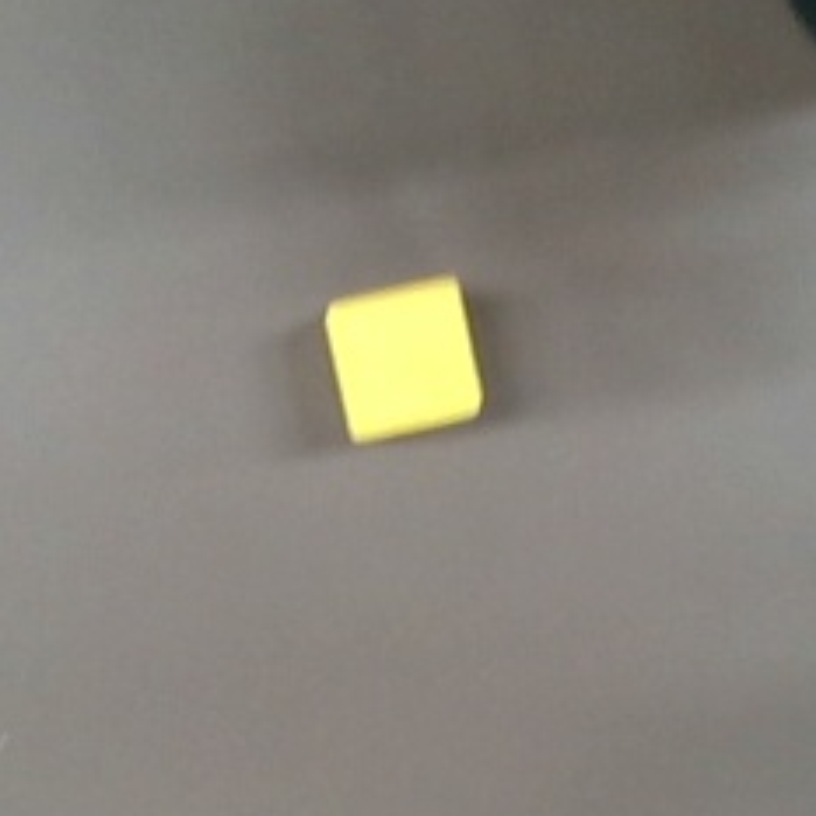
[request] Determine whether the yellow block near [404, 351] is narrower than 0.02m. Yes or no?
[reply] No
